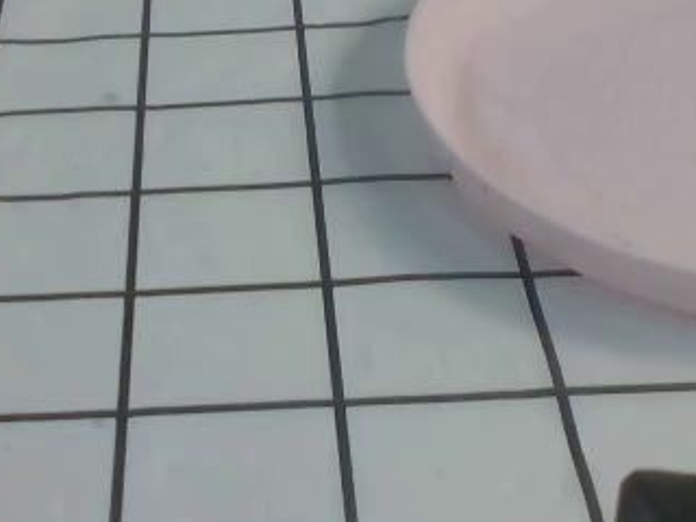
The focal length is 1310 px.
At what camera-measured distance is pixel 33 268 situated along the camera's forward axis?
1.087 ft

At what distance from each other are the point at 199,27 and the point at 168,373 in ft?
0.507

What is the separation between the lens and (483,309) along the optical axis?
319 millimetres

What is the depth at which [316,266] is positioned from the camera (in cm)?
33.2

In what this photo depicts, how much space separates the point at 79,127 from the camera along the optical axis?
1.243 feet

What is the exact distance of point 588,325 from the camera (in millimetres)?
315

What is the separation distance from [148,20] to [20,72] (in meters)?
0.048

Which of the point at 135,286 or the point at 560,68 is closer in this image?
the point at 135,286

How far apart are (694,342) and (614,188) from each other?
5.5 cm

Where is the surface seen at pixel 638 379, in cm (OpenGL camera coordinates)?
(6.4, -2.7, -30.1)

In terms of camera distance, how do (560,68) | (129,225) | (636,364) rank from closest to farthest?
(636,364)
(129,225)
(560,68)

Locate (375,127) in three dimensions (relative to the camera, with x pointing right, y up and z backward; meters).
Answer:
(0.008, 0.038, -0.377)

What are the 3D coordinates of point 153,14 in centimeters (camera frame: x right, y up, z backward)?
(-6.3, 8.1, -42.7)

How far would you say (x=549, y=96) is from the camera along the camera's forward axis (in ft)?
1.244

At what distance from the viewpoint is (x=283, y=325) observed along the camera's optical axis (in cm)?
31.5

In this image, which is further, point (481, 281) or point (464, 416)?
point (481, 281)

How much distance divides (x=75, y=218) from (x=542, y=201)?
122 millimetres

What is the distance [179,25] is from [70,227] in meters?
0.104

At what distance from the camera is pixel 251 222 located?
1.130 ft

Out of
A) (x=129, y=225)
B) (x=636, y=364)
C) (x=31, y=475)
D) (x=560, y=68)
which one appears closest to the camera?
(x=31, y=475)

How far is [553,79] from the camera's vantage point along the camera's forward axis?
385 mm
